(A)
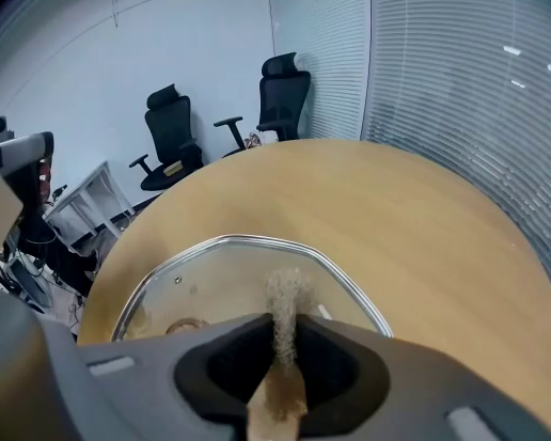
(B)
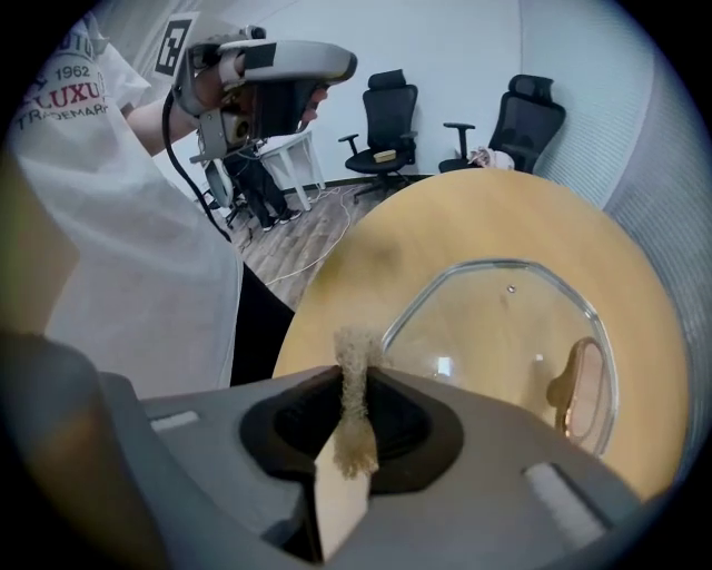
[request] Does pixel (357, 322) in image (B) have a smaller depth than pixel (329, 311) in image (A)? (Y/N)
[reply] N
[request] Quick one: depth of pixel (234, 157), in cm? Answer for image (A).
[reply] 47.2
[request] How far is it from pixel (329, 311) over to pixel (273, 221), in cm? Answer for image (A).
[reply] 15.0
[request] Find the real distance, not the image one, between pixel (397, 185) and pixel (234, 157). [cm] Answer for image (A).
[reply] 44.0
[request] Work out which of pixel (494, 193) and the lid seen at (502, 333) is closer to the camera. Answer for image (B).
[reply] lid seen at (502, 333)
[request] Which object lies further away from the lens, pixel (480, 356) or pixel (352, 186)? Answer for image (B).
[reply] pixel (352, 186)
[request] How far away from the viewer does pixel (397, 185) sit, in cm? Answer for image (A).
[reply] 29.8
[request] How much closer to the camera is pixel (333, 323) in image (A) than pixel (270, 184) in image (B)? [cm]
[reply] 139.9
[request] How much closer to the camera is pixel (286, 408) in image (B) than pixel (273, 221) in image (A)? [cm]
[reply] 19.3
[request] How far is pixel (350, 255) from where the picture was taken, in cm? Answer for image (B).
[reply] 23.4
